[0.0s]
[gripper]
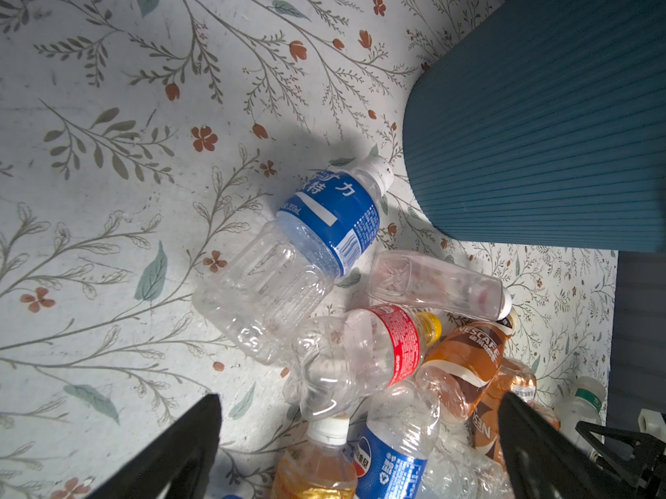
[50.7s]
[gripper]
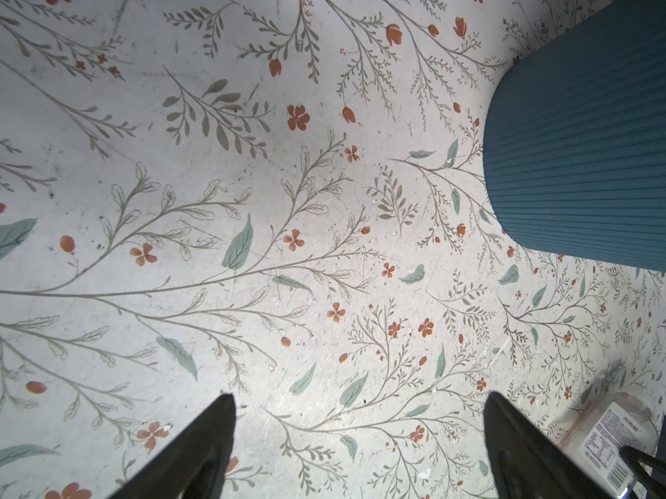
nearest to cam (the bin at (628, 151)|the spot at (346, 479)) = bin at (628, 151)
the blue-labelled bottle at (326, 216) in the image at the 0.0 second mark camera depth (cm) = 17.8
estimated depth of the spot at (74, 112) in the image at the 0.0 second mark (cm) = 17.4
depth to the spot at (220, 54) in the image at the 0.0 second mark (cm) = 20.8
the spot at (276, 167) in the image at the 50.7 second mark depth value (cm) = 19.6
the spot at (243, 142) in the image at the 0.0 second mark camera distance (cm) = 21.5
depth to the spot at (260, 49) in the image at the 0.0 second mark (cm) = 22.1
